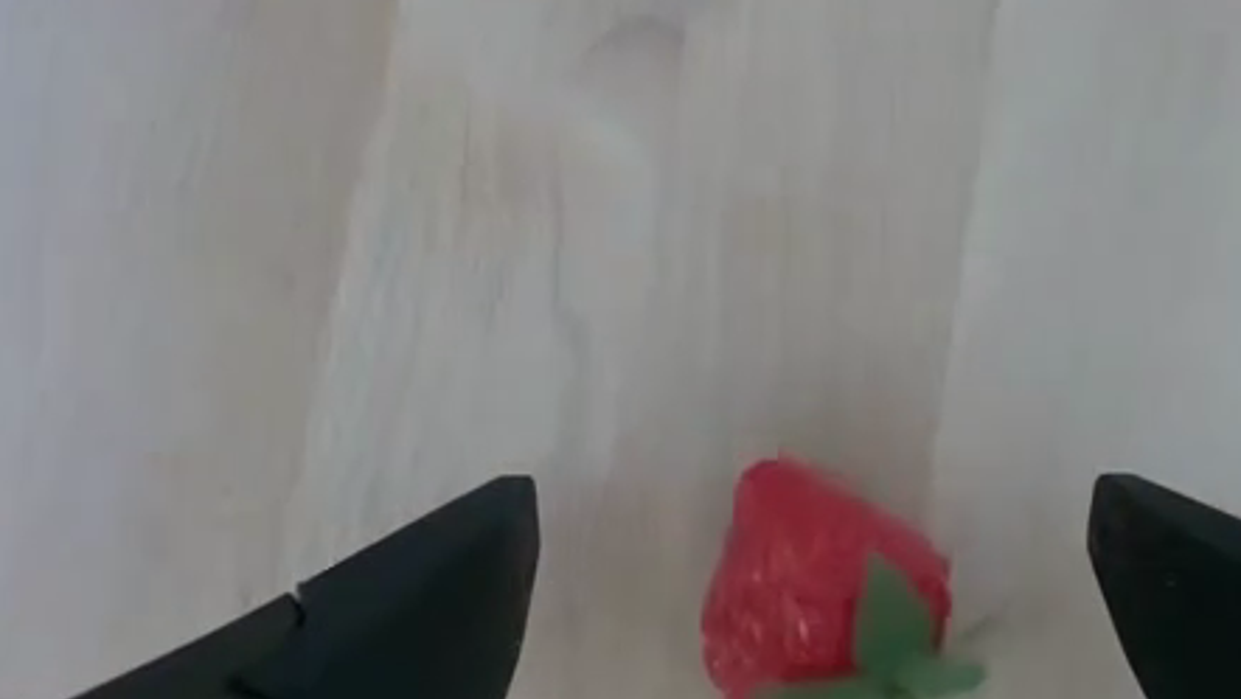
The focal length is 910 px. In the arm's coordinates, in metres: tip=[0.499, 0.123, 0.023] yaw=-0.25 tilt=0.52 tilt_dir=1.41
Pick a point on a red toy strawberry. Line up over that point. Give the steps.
Red toy strawberry: at (829, 593)
Where the gripper would land: (821, 522)
Gap right in the picture ≈ 0.000 m
Gap up in the picture ≈ -0.009 m
Picture right, in the arm's axes = (cos(yaw), sin(yaw)) = (cos(-0.25), sin(-0.25)) = (0.969, -0.247)
Picture up, in the arm's axes = (-sin(yaw), cos(yaw)) = (0.247, 0.969)
Move = gap right · picture right + gap up · picture up = 0.000 · (0.969, -0.247) + (-0.009) · (0.247, 0.969) = (-0.002, -0.009) m
New position = tip + move = (0.499, 0.123) + (-0.002, -0.009) = (0.497, 0.114) m
Distance to move = √((-0.002)² + (-0.009)²) = 0.009 m
Lined up to begin with (within 0.02 m)? 0.009 < 0.02, so yes
